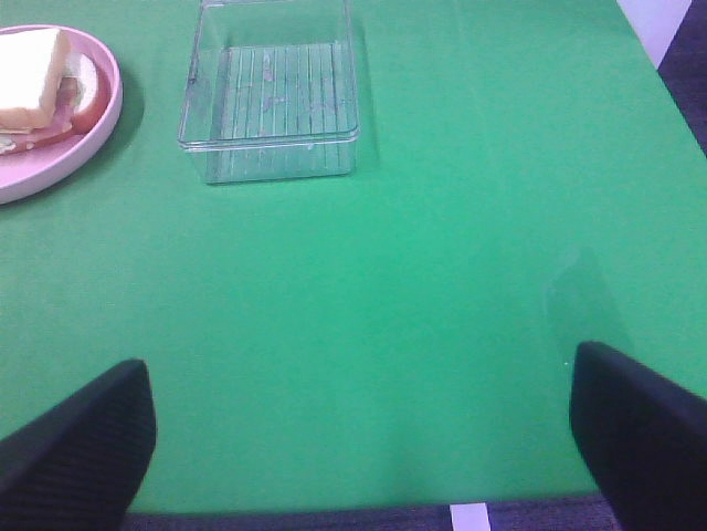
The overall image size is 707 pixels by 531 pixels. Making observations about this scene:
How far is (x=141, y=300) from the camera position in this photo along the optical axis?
377 millimetres

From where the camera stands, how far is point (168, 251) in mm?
399

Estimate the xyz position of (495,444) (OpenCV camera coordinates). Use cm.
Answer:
(8.2, 11.4, 32.1)

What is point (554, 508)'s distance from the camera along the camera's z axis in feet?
0.99

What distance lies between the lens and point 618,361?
105 millimetres

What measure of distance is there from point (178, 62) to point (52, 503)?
0.49m

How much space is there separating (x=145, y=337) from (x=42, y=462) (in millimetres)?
296

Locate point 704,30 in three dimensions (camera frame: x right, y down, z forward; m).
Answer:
(1.074, -0.660, 1.705)

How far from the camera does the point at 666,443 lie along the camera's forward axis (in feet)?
0.29

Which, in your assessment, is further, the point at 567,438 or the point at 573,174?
the point at 573,174

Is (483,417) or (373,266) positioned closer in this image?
(483,417)

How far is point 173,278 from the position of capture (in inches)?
15.22

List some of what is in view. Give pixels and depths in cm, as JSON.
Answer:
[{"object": "tray", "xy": [271, 148], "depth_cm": 40.8}, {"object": "plate", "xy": [102, 123], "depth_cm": 44.0}, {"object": "sandwich", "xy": [33, 83], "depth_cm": 45.5}]

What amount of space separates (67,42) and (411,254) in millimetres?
359

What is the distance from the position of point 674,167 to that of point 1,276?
1.657ft

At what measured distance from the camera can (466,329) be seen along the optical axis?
362 millimetres

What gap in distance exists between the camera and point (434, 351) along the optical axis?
35.4 cm

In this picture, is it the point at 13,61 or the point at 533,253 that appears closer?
the point at 533,253
